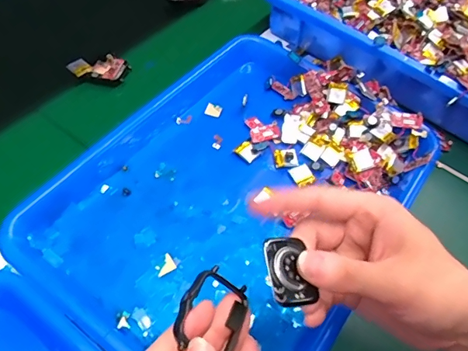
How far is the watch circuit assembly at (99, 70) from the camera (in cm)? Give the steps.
Opposite edges: (68, 63), (128, 72)
Physical size: about 6.6 cm
Size in the image = sqrt((128 - 68)^2 + (72 - 63)^2) = 61 px
Focal length: about 430 px
Distance from the camera = focal length * physical size / size in the image = 430 * 6.6 / 61 = 46.5 cm
